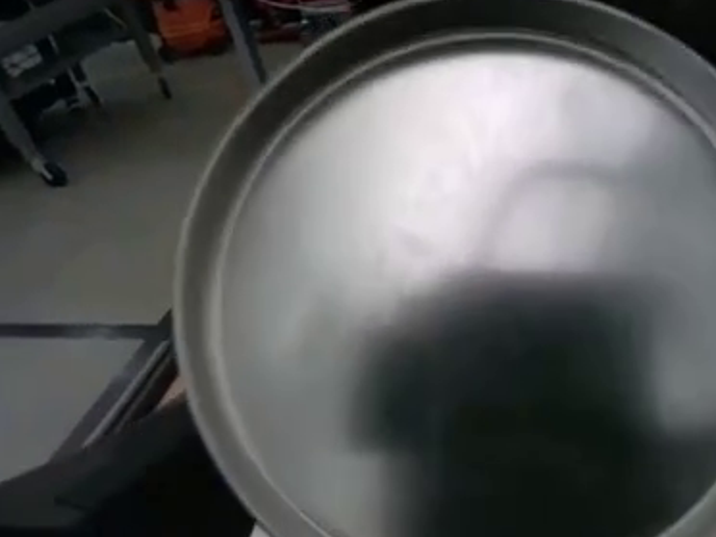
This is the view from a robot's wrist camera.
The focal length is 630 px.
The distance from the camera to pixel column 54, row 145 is 407 cm.
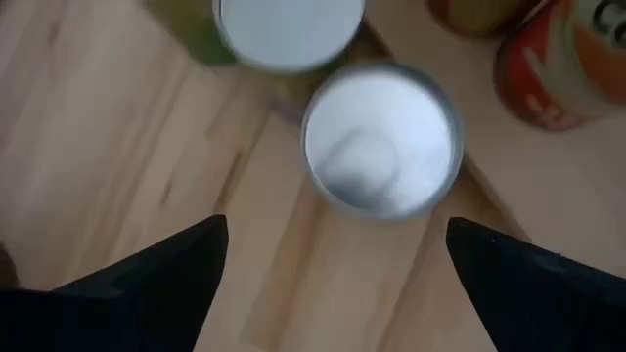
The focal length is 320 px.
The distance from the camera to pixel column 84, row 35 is 23 cm.
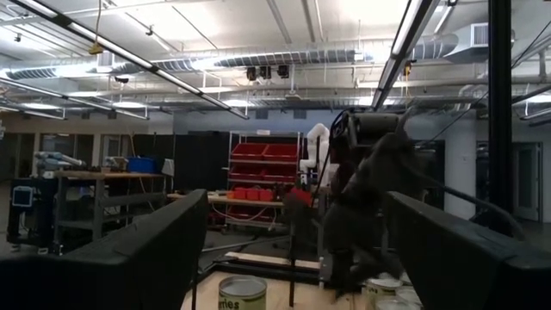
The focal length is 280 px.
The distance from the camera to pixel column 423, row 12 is 197 cm.
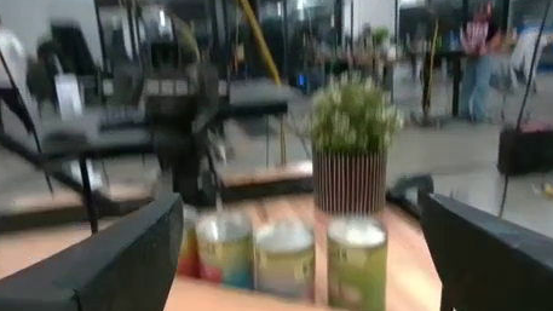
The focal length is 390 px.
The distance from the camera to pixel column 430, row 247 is 10 cm.
